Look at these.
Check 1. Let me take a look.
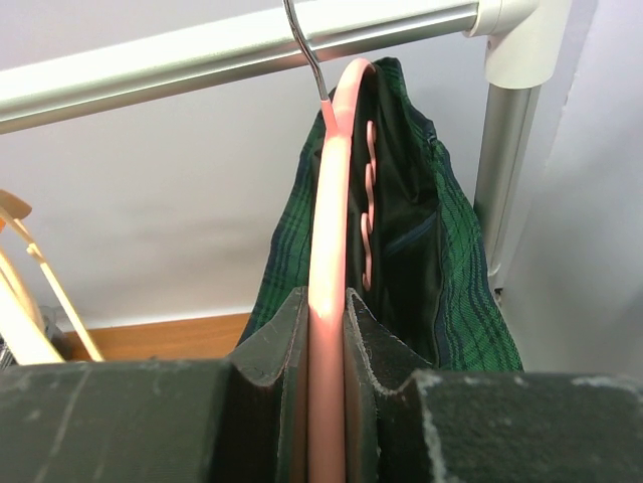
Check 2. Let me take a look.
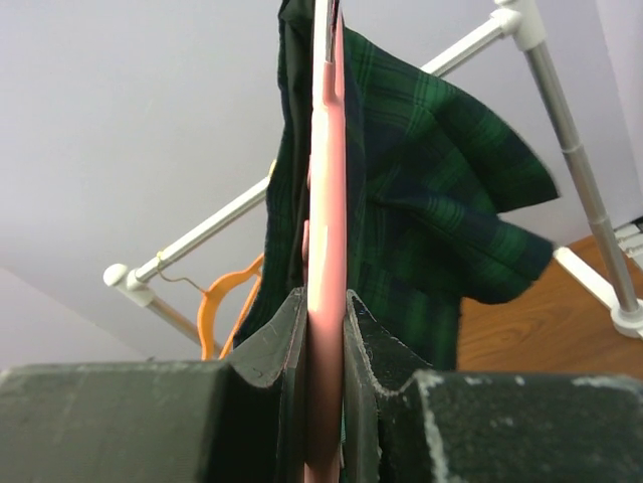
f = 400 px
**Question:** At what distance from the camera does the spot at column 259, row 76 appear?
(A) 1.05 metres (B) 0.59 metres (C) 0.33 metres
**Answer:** B

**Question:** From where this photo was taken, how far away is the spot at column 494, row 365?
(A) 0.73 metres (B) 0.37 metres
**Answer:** A

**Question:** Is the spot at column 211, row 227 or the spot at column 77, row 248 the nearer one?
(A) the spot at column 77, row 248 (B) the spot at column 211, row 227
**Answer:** B

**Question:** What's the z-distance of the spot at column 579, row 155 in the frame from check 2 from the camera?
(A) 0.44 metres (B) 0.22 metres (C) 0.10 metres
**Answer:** A

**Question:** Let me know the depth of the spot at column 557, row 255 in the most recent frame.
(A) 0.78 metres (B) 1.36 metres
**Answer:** A

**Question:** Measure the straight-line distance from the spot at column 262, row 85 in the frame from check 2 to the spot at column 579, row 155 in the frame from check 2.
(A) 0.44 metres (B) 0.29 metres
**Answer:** A

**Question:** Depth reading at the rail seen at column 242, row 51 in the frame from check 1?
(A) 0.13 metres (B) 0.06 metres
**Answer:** A

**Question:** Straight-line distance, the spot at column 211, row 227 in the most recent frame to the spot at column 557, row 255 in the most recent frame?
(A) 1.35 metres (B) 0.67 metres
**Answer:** B

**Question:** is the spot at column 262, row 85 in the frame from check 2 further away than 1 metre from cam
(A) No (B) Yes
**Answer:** A

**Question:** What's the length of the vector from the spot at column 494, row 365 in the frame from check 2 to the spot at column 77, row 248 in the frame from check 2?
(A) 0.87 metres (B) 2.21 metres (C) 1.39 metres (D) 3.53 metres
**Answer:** A

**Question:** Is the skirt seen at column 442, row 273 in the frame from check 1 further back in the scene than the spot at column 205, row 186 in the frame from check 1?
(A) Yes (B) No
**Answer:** B

